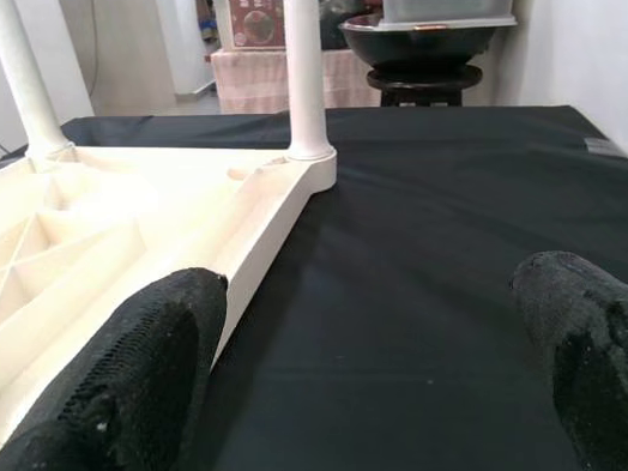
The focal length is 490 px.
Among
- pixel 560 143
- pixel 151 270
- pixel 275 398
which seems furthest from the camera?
pixel 560 143

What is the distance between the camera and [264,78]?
1401mm

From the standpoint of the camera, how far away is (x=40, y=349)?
0.963 feet

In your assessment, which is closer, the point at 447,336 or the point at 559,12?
the point at 447,336

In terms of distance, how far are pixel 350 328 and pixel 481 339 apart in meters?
0.079

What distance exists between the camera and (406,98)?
3.610ft

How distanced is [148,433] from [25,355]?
0.865 ft

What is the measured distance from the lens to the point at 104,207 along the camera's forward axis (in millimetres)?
470

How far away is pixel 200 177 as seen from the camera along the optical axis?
49.2 cm

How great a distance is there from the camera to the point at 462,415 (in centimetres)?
24.1

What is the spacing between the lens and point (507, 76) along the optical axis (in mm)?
1000

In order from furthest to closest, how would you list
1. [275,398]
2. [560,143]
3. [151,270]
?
[560,143] > [151,270] > [275,398]

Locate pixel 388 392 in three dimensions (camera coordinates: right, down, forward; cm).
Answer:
(4.0, 8.4, 25.9)

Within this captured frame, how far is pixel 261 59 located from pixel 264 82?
2.50 inches

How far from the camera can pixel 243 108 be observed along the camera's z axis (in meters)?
1.454

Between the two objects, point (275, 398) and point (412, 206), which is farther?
point (412, 206)

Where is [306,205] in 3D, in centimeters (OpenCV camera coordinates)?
(-0.8, -2.8, 45.5)

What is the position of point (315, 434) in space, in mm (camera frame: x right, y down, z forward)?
(1, 98, 242)

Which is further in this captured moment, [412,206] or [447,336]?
[412,206]

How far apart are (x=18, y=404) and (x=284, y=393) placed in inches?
5.43

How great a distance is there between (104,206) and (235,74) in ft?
3.382

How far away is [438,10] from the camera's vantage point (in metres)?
0.966

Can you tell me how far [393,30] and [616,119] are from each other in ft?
1.782
